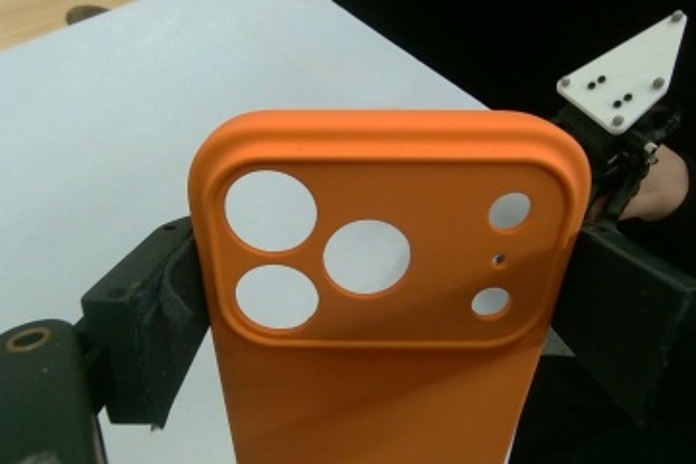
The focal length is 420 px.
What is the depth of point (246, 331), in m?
0.090
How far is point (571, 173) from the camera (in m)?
0.073
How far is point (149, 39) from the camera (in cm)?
39.6
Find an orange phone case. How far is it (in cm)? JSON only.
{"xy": [381, 377], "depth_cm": 9.4}
